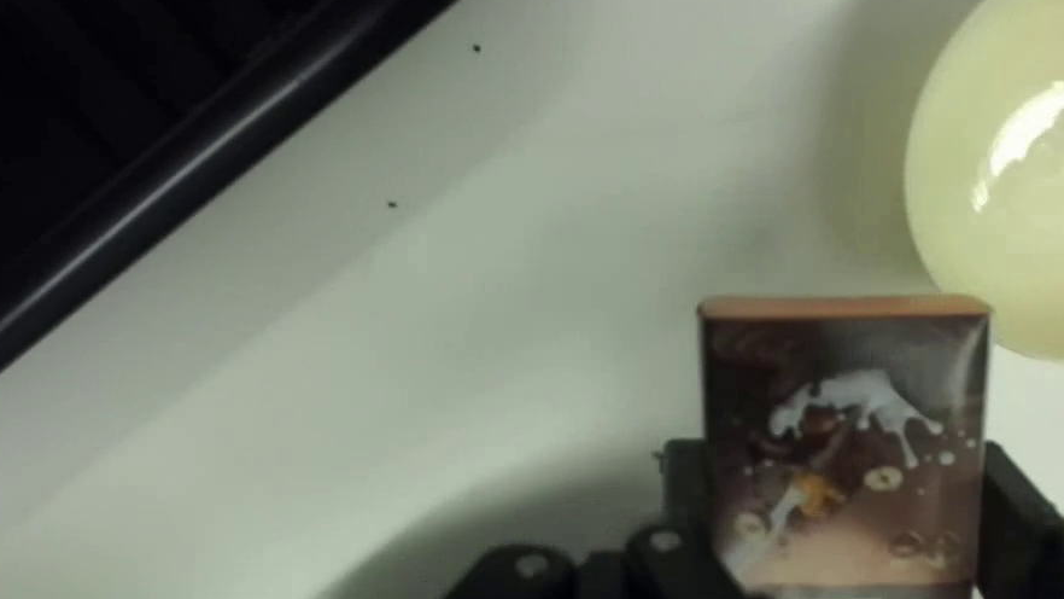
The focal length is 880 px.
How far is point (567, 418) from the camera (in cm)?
22.3
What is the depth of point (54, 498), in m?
0.230
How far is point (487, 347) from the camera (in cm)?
21.7
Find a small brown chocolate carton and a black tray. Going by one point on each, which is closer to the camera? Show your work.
Small brown chocolate carton: at (851, 464), depth: about 14.7 cm
Black tray: at (163, 161), depth: about 17.8 cm
Comparison: 14.7 < 17.8
Closer to the camera: small brown chocolate carton
